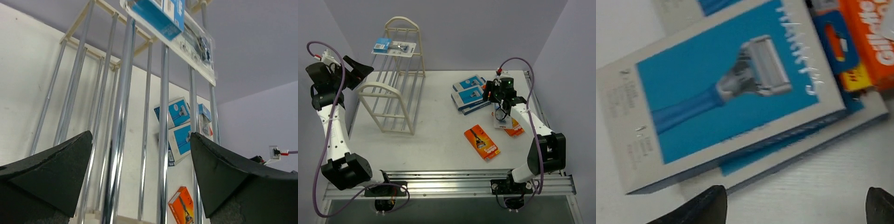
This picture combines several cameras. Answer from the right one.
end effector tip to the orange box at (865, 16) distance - 0.174 metres.
